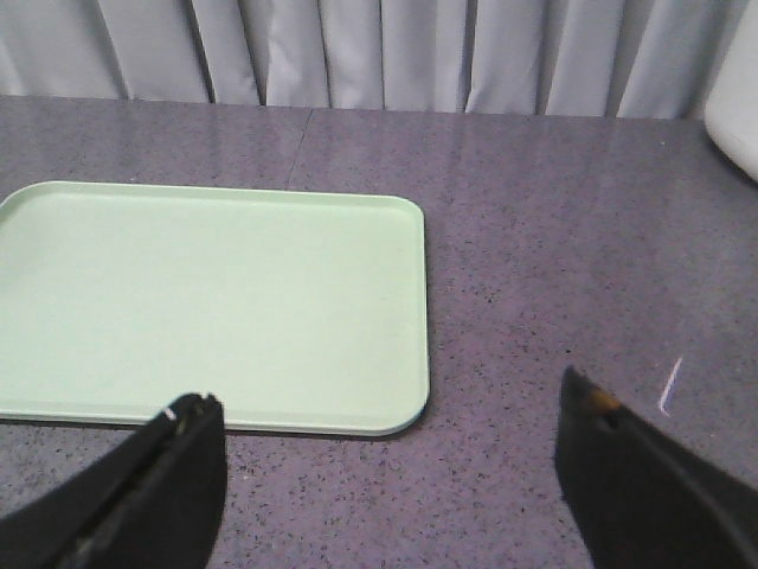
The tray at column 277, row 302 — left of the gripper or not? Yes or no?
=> yes
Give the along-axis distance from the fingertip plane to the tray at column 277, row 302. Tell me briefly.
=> About 306 millimetres along the axis.
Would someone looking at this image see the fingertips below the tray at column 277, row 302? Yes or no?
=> Yes.
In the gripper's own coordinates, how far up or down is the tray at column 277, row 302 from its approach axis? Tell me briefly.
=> It's 106 millimetres down.
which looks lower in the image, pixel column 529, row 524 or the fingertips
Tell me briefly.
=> Pixel column 529, row 524 is lower in the image.
